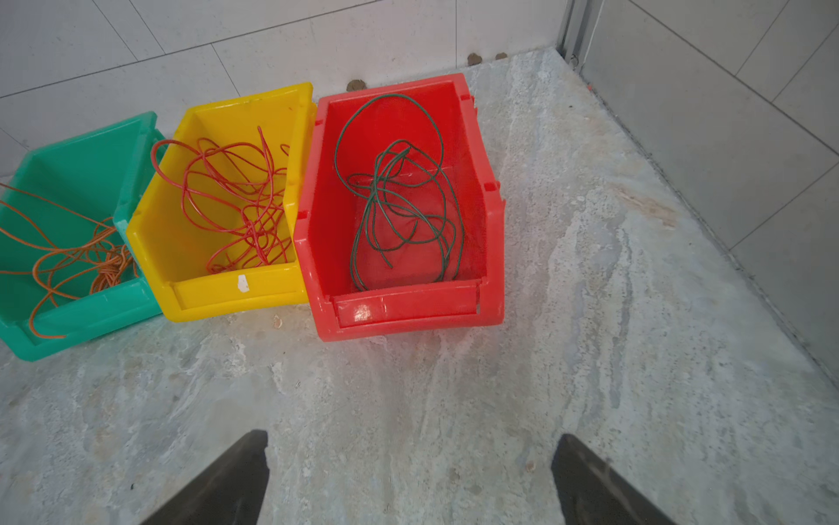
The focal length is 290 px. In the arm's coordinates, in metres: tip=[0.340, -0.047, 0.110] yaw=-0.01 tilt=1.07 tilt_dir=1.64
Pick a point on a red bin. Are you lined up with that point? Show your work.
Red bin: at (408, 309)
Where the gripper would land if lowered straight down: (432, 469)
Error right in the image ~ -0.009 m
Error up in the image ~ 0.080 m
Image right, in the arm's axes = (cos(yaw), sin(yaw)) = (cos(-0.01), sin(-0.01)) = (1.000, -0.010)
Image up, in the arm's axes = (-sin(yaw), cos(yaw)) = (0.010, 1.000)
Move = error right * image right + error up * image up = -0.009 * (1.000, -0.010) + 0.080 * (0.010, 1.000) = (-0.008, 0.080) m
Target = tip + move = (0.340, -0.047) + (-0.008, 0.080) = (0.332, 0.033) m
Distance to move = sqrt((-0.008)**2 + 0.080**2) = 0.080 m
Lined up (within 0.02 m)? 0.080 >= 0.02, so no
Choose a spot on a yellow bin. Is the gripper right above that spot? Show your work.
Yellow bin: at (235, 295)
Where the gripper would land if lowered straight down: (432, 469)
Error right in the image ~ -0.138 m
Error up in the image ~ 0.101 m
Image right, in the arm's axes = (cos(yaw), sin(yaw)) = (cos(-0.01), sin(-0.01)) = (1.000, -0.010)
Image up, in the arm's axes = (-sin(yaw), cos(yaw)) = (0.010, 1.000)
Move = error right * image right + error up * image up = -0.138 * (1.000, -0.010) + 0.101 * (0.010, 1.000) = (-0.137, 0.102) m
Target = tip + move = (0.340, -0.047) + (-0.137, 0.102) = (0.203, 0.055) m
Distance to move = sqrt((-0.137)**2 + 0.102**2) = 0.171 m
Lined up (within 0.02 m)? 0.171 >= 0.02, so no
